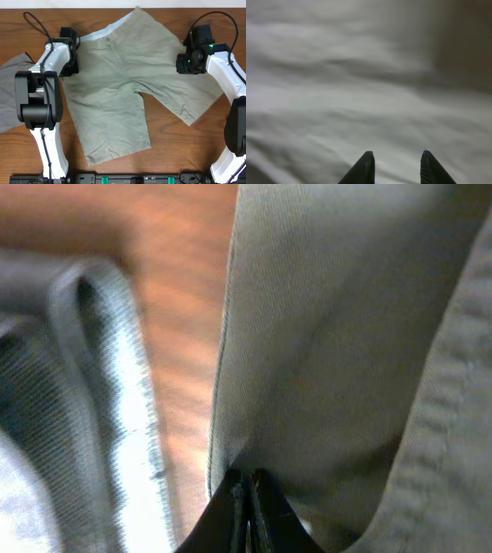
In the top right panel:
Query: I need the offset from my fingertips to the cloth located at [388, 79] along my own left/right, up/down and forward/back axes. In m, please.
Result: left: 0.009 m, up: 0.016 m, forward: 0.084 m
